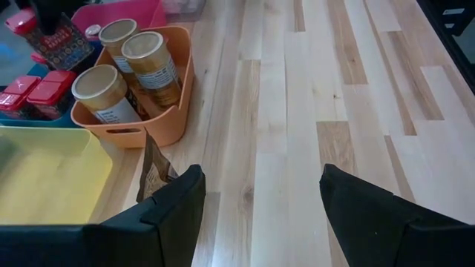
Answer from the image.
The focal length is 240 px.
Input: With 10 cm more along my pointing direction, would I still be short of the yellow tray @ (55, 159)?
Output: yes
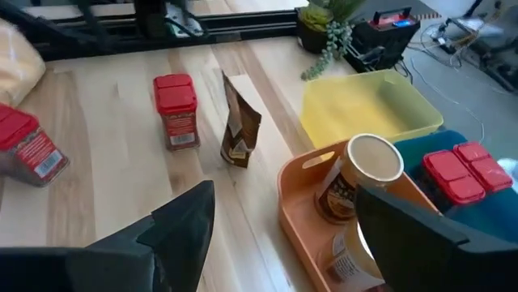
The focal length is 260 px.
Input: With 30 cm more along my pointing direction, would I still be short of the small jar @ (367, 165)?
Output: no
